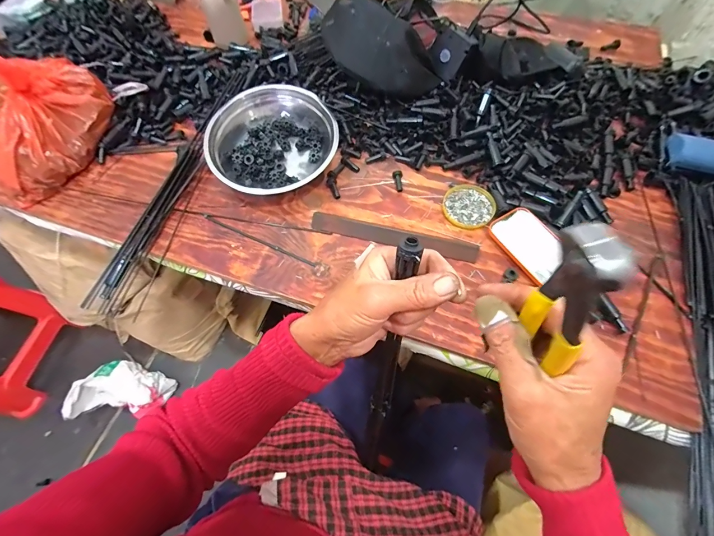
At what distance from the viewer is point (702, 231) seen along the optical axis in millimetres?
510

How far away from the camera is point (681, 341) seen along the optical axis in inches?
17.84

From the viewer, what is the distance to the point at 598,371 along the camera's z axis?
192 mm

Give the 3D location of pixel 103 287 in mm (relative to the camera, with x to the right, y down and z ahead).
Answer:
(-390, 31, 512)

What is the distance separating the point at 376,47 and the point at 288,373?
2.002ft

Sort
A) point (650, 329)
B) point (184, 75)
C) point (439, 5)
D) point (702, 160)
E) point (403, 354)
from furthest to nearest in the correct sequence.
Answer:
point (403, 354), point (439, 5), point (184, 75), point (702, 160), point (650, 329)

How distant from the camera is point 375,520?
1.404 ft

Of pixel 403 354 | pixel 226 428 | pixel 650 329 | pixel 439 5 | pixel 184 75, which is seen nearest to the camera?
pixel 226 428

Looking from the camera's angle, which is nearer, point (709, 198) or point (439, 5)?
point (709, 198)

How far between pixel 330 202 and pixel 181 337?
0.856 m

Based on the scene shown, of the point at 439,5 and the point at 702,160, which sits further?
the point at 439,5

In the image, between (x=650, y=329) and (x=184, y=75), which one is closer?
(x=650, y=329)

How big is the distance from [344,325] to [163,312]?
0.963 m

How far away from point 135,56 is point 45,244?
0.491 meters

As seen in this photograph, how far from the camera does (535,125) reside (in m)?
0.625

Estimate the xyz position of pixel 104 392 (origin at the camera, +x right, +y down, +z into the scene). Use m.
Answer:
(-0.836, 0.411, 1.101)

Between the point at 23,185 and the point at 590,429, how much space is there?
850mm

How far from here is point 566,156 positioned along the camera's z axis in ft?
1.904

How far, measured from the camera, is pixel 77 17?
31.26 inches

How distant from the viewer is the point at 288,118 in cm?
64.4

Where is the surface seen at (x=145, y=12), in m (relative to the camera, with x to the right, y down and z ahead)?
(-0.539, -0.651, 0.847)

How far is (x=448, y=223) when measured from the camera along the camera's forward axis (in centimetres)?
55.5

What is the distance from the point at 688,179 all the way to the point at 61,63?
115.6 cm
